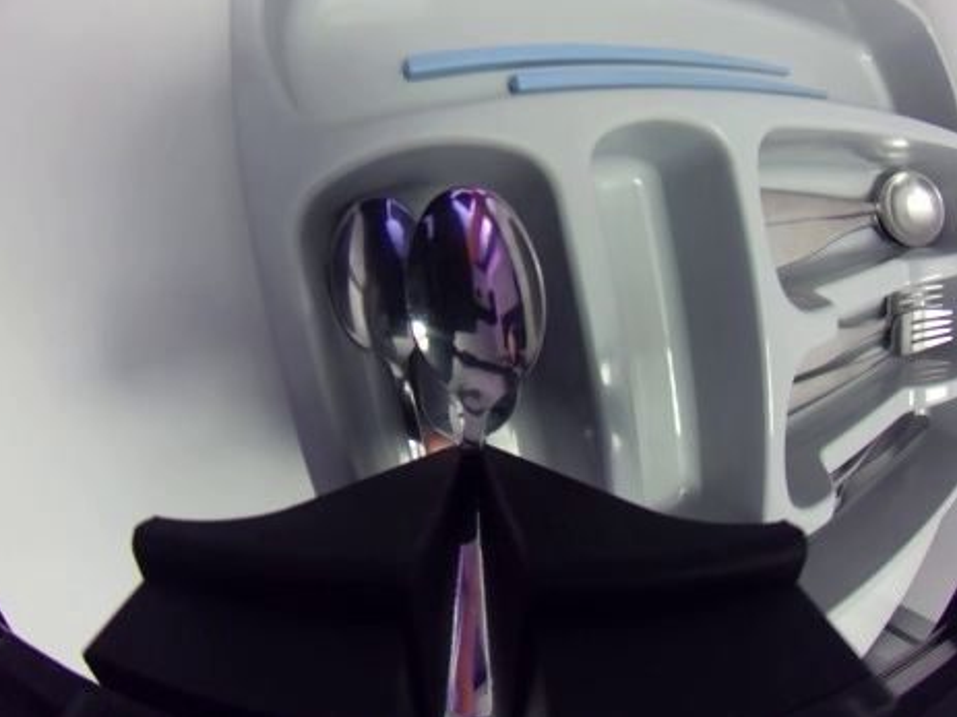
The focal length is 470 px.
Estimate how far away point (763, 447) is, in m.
0.114
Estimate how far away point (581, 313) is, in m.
0.102
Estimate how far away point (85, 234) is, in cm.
10.7
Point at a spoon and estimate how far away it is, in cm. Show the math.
Location: (476, 294)
Endpoints: (453, 188), (496, 401)
Span in the image = sqrt((496 - 453)^2 + (401 - 188)^2) = 217 px
Physical span ≈ 4.2 cm
Depth = focal length * physical span / span in the image = 470 * 4.2 / 217 = 9.1 cm
